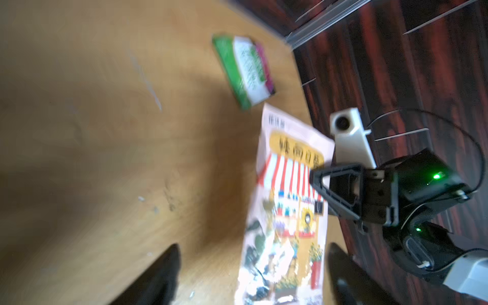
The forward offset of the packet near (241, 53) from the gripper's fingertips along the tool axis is 27 centimeters.
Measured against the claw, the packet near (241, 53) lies left.
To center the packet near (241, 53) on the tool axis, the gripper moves 1 centimeter left and 10 centimeters up.
